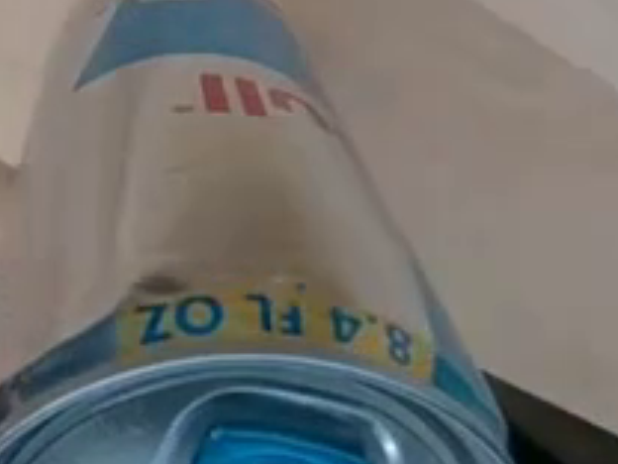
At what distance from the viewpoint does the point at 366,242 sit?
0.10 m

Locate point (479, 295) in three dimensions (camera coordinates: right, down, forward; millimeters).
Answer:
(38, 15, 235)

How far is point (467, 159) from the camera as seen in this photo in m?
0.23

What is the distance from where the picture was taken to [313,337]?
0.255 feet

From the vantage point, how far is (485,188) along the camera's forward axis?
227mm

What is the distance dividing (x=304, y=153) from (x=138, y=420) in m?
0.04

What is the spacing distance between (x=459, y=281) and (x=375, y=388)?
159mm

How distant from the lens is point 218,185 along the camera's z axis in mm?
97

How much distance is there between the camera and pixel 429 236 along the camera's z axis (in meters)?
0.23

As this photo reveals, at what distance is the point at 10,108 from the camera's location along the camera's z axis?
0.773 ft

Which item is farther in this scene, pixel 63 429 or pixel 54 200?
pixel 54 200

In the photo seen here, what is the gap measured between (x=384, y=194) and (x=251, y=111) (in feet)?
0.38

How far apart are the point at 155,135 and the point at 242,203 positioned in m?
0.02

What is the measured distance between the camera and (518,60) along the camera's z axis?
0.22 meters

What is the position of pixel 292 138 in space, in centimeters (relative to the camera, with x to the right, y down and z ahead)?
(-0.2, -1.1, 11.3)

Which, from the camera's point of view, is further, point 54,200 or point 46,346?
point 54,200

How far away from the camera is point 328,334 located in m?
0.08

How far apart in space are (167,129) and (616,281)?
14.7cm

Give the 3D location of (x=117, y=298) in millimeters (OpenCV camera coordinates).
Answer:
(-16, 6, 80)
